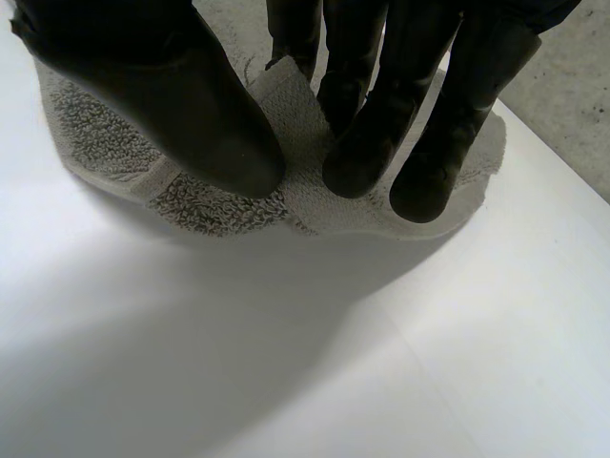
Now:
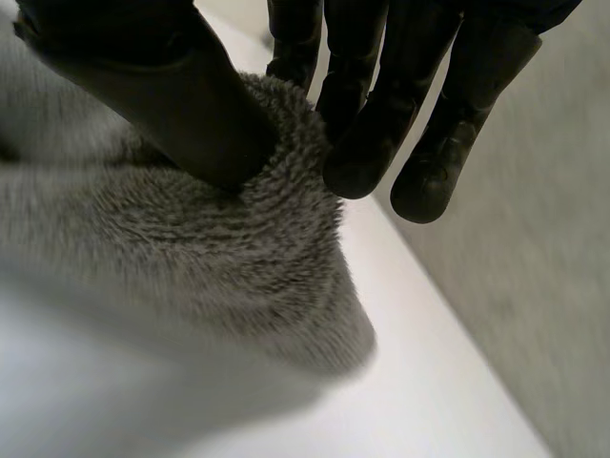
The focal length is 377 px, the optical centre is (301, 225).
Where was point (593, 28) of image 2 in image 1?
out of view
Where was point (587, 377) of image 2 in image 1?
out of view
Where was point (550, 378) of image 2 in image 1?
out of view
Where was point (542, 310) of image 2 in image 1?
out of view
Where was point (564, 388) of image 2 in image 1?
out of view
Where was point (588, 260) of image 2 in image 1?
out of view
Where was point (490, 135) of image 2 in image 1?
out of view
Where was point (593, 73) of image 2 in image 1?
out of view
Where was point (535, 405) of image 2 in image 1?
out of view
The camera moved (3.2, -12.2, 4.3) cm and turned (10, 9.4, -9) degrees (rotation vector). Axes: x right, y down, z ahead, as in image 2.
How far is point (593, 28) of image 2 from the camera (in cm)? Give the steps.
Match in image 1: out of view, so can't triangulate
Depth by eye ≈ 51.4 cm
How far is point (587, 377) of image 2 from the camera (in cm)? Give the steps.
Match in image 1: out of view, so can't triangulate
Depth by eye ≈ 50.2 cm
